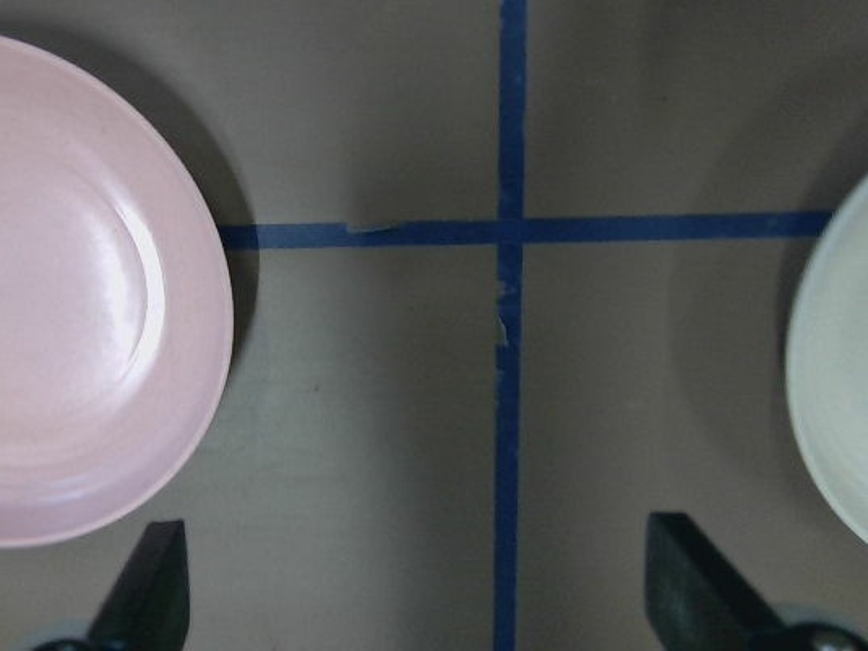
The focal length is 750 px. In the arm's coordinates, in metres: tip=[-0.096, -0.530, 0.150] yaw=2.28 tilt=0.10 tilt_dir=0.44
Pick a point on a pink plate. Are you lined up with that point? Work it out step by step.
Pink plate: at (33, 310)
Going straight down, the gripper lands at: (395, 332)
Error right in the picture ≈ -0.146 m
Error up in the picture ≈ 0.012 m
Picture right, in the arm's axes = (cos(yaw), sin(yaw)) = (cos(2.28), sin(2.28)) = (-0.651, 0.759)
Picture up, in the arm's axes = (-sin(yaw), cos(yaw)) = (-0.759, -0.651)
Move = error right * picture right + error up * picture up = -0.146 * (-0.651, 0.759) + 0.012 * (-0.759, -0.651) = (0.086, -0.119) m
Target = tip + move = (-0.096, -0.530) + (0.086, -0.119) = (-0.010, -0.649) m
Length of the move = sqrt(0.086^2 + (-0.119)^2) = 0.147 m
Lined up (within 0.02 m)? 0.147 >= 0.02, so no
